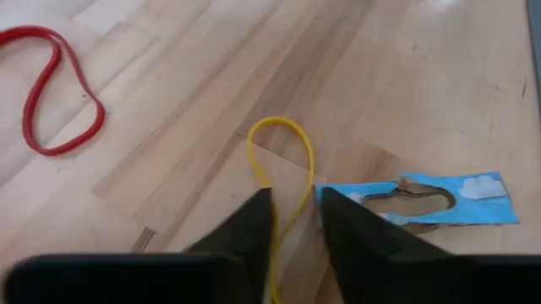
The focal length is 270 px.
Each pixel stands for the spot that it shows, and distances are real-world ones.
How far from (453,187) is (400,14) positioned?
8.0 centimetres

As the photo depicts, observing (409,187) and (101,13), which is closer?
(409,187)

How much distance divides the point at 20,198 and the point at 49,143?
20mm

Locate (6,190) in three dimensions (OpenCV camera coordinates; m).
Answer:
(-0.086, 0.012, 0.088)

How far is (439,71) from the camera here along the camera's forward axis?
109 mm

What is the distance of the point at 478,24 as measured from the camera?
12.1cm

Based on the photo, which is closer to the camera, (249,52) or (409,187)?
(409,187)

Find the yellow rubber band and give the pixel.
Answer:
(283, 169)

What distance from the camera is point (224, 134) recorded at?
3.83 inches

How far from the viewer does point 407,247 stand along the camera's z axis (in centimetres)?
5.9

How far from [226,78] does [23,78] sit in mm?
79

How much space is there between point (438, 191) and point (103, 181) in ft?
0.362

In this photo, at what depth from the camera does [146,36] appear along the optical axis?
0.114 m

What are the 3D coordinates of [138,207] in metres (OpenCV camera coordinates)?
(-0.043, 0.017, 0.086)

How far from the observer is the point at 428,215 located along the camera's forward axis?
8.4cm

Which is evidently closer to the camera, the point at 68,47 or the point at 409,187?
the point at 409,187

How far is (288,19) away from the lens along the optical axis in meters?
0.119

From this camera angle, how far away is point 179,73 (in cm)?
10.8
